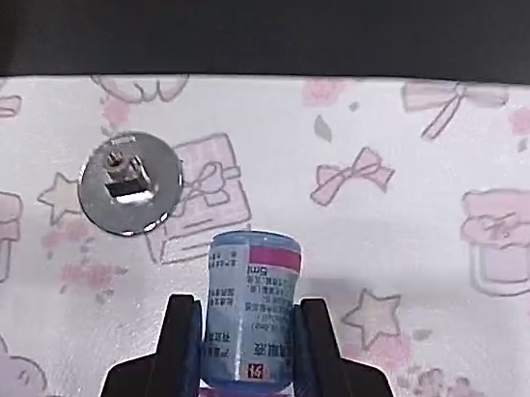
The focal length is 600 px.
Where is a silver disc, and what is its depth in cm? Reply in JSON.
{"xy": [129, 185], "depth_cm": 20.7}
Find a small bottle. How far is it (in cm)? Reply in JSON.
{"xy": [253, 277], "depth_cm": 11.3}
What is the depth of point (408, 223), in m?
0.193
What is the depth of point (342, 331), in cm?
18.2
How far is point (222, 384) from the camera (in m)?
0.109
